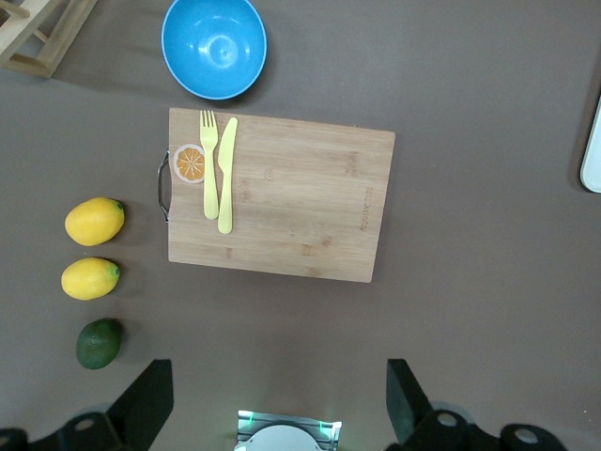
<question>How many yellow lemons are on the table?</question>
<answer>Two</answer>
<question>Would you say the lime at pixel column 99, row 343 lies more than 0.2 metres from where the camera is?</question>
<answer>yep</answer>
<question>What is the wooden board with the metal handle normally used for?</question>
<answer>Cutting and preparing food</answer>
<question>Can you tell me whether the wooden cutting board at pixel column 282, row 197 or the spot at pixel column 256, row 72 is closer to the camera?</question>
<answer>the spot at pixel column 256, row 72</answer>
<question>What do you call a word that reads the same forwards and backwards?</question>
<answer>A palindrome</answer>
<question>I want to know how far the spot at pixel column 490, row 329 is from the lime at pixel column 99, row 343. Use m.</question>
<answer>about 0.646 metres</answer>
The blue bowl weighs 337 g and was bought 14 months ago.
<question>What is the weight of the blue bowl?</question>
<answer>The blue bowl weighs 337 g.</answer>
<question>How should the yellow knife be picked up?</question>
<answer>Grip it by the handle and keep the blade pointed away from people.</answer>
